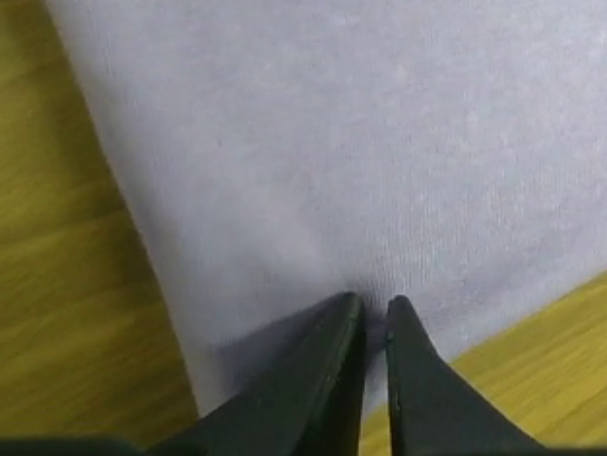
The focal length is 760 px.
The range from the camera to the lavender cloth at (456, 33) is 145 mm.
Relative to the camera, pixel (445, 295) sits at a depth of 160 mm.
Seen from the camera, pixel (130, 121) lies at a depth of 125 mm.
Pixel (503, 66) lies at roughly 151 mm from the camera.
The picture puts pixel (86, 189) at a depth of 129 mm.
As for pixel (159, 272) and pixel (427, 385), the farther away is pixel (159, 272).
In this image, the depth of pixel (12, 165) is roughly 124 mm.
